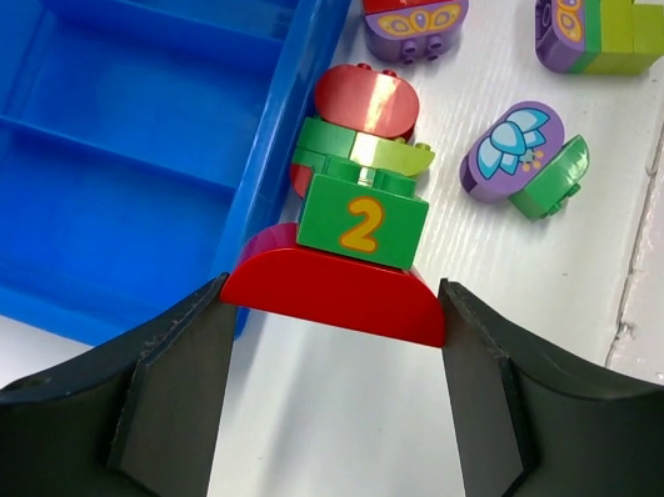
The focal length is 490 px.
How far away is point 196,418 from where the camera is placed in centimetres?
11.4

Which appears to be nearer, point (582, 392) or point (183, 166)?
point (582, 392)

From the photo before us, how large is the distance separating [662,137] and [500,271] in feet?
0.444

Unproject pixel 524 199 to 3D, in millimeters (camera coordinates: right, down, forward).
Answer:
(113, -29, 281)

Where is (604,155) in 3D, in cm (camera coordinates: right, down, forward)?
(17.4, -6.0, 30.1)

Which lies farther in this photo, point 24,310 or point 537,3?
point 537,3

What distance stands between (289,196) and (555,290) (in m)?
0.176

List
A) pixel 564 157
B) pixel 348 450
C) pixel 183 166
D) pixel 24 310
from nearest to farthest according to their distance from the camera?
pixel 24 310, pixel 564 157, pixel 348 450, pixel 183 166

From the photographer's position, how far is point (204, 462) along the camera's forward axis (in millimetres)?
120

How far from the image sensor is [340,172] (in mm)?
128

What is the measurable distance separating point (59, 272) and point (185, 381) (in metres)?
0.256

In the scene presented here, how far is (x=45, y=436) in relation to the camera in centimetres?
6.1

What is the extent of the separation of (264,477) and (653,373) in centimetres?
24.1

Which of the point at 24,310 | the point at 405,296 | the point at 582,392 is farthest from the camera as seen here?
the point at 24,310

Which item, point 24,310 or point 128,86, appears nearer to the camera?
point 24,310

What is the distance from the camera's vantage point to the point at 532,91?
0.308 metres

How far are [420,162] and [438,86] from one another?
68 millimetres

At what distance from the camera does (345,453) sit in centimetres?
29.8

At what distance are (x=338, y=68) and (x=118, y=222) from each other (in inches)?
6.69

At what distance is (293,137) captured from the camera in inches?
10.66

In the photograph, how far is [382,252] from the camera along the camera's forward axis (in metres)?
0.129

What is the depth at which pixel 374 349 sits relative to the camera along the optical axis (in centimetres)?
30.2

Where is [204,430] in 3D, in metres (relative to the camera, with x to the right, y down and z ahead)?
(-0.030, 0.043, 0.119)
